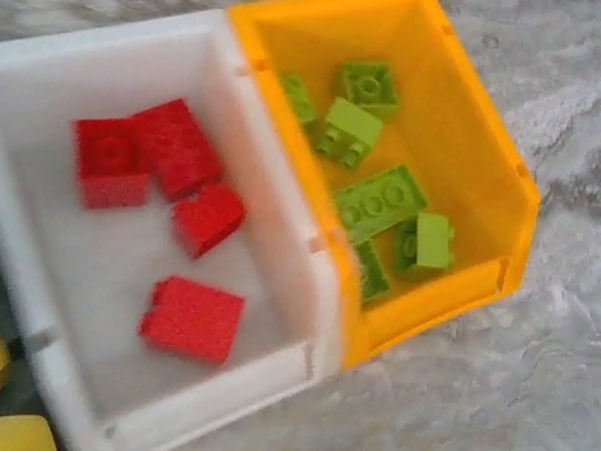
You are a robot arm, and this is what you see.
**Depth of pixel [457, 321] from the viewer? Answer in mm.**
~353 mm

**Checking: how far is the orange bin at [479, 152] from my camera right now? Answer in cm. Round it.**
~32 cm

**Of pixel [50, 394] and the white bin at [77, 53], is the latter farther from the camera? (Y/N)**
Y

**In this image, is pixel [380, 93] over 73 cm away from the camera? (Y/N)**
N

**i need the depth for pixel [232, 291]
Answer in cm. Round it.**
~32 cm

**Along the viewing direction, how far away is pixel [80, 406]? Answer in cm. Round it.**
~23 cm

